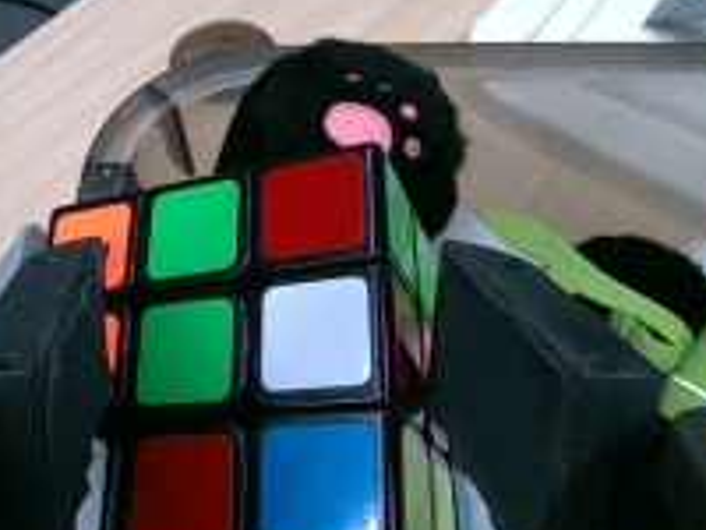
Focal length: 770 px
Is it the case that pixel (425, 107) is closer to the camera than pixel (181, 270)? No.
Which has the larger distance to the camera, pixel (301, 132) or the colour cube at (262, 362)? The more distant is pixel (301, 132).
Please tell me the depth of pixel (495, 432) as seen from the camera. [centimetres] It's about 8.9 cm away.
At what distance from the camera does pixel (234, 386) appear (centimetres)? 9.9 cm or so.
